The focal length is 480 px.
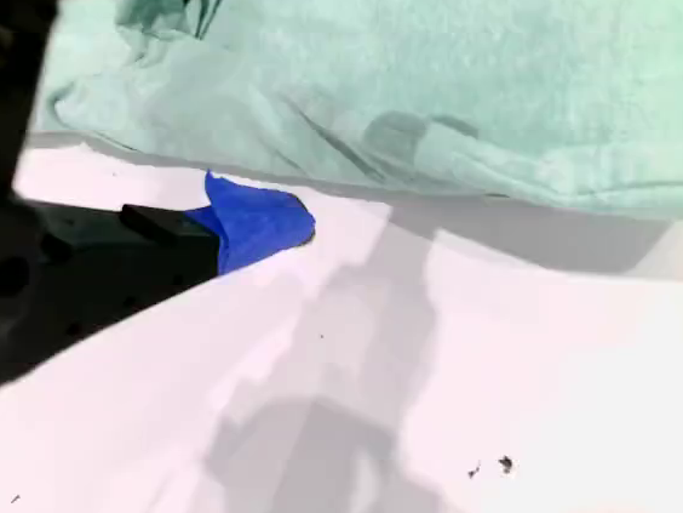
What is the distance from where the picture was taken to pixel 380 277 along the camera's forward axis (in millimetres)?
161

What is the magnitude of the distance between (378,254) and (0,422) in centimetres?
17.6

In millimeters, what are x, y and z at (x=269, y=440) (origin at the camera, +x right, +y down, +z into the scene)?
(-24, 61, 157)

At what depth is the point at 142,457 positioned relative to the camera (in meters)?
0.170

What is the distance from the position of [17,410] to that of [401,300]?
0.553ft

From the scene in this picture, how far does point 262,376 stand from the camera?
0.164m

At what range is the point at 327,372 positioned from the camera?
0.158 meters

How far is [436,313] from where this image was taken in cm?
15.1

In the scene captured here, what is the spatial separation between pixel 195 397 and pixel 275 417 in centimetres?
3.3

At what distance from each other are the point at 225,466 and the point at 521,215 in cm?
12.7

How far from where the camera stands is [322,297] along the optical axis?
16.6cm

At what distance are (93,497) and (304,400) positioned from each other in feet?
0.294

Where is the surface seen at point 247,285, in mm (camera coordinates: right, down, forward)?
(-35, 11, 177)

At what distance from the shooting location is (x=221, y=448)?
0.529 ft

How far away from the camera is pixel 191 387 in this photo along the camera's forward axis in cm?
17.2

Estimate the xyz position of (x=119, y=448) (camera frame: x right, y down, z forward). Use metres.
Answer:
(-0.083, 0.071, 0.175)

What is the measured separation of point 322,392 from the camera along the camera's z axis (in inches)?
6.16

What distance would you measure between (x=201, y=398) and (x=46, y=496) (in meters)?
0.076
